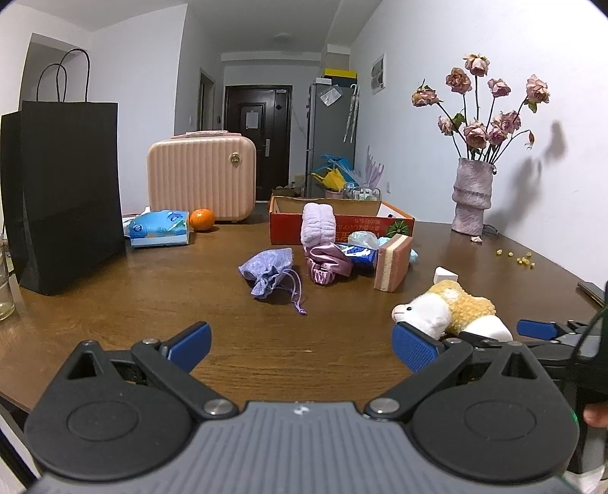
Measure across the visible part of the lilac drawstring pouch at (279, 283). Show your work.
Actual span ≈ 7.0 cm
Edge pixels: (251, 292), (299, 278)
Span in pixels = √((299 − 251)² + (292 − 278)²) = 50 px
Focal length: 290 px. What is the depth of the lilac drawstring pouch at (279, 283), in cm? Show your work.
Depth = focal length × actual span ÷ span in pixels = 290 × 7.0 ÷ 50 = 40.6 cm
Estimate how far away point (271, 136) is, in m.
4.667
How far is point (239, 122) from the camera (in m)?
4.525
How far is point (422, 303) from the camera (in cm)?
30.0
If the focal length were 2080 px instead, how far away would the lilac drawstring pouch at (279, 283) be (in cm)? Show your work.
Depth = focal length × actual span ÷ span in pixels = 2080 × 7.0 ÷ 50 = 291.2 cm
